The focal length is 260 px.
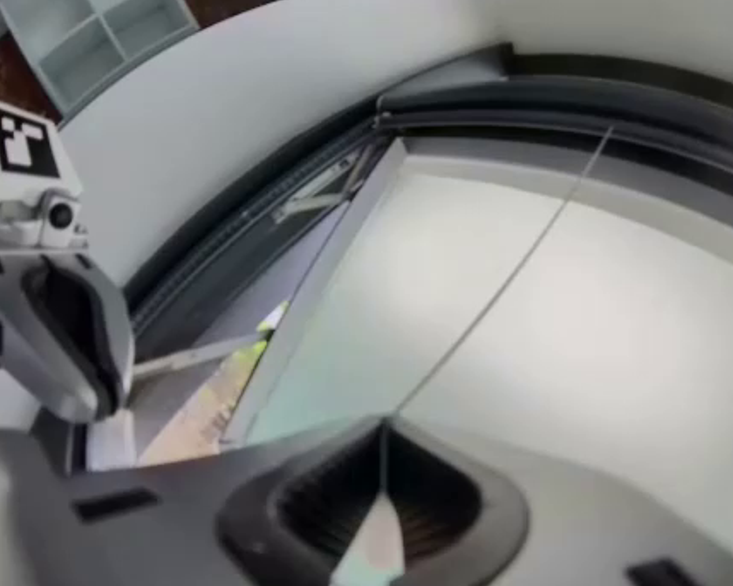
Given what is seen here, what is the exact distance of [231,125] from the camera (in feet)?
1.191

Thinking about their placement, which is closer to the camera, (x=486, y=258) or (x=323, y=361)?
(x=486, y=258)

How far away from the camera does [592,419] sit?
20.1cm

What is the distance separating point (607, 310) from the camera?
0.735 feet

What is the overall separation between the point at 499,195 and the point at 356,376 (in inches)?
14.35

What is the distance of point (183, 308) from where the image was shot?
0.375 m

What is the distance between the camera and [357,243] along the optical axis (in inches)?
20.21

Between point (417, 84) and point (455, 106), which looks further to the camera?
point (417, 84)

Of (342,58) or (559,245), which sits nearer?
(559,245)

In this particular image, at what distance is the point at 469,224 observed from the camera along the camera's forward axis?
14.70 inches

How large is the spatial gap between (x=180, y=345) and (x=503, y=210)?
1.936ft

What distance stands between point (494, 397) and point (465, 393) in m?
0.036

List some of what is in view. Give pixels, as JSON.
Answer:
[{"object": "cord", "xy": [486, 310]}]

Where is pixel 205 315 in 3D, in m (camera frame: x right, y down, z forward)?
(-0.292, 0.040, 0.428)

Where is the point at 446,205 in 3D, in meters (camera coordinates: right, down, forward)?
(0.135, -0.148, 0.412)

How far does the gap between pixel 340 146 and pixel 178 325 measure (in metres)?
0.428

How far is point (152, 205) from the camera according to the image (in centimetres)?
33.8

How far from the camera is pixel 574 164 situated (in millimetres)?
263
